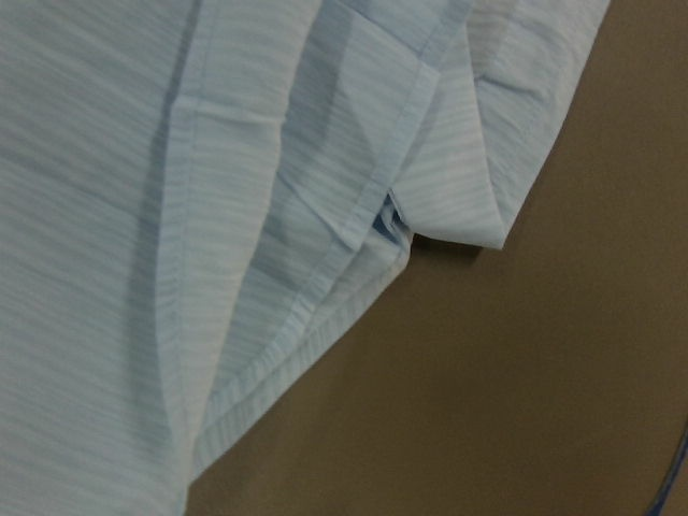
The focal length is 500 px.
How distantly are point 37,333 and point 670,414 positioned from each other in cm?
28.7

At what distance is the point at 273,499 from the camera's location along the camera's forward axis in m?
0.21

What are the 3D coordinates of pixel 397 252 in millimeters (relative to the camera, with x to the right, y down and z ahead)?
(21, -2, 201)

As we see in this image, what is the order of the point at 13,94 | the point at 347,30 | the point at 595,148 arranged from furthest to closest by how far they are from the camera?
the point at 595,148
the point at 347,30
the point at 13,94

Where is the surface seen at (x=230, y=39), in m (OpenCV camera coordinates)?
(-0.043, -0.080, 0.184)

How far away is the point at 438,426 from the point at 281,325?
0.09 m

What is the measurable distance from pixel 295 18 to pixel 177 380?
0.14m

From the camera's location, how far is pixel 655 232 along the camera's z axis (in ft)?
0.78

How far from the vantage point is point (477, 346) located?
22.1 cm

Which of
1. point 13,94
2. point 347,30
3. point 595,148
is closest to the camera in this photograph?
point 13,94

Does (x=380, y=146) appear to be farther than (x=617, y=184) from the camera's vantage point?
No

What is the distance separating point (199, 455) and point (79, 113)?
0.14m

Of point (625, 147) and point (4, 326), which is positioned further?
point (625, 147)

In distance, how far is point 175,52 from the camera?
0.592 feet

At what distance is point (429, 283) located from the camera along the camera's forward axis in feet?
0.70

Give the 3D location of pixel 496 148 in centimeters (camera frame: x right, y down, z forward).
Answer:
(6.4, -4.6, 21.1)

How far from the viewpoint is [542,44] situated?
0.21m

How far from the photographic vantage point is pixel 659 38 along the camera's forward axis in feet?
0.74

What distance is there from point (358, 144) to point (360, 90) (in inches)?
0.83

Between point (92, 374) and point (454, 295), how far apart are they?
0.15 m

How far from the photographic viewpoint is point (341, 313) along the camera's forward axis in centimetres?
20.5

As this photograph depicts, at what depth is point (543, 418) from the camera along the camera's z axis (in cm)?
23.2

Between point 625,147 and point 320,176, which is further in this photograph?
point 625,147
